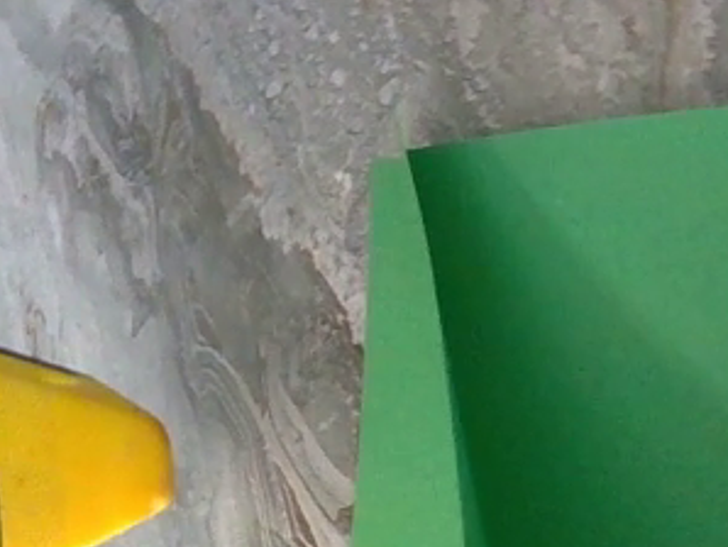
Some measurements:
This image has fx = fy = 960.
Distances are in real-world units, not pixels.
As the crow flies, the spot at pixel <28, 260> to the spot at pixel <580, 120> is twenty-four centimetres.
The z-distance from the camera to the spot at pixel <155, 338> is twenty-four centimetres.
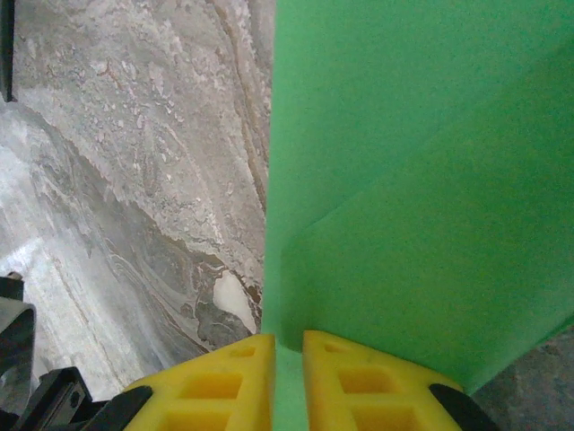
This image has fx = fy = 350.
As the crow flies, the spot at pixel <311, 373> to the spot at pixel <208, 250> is six centimetres.
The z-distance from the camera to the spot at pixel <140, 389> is six centimetres.
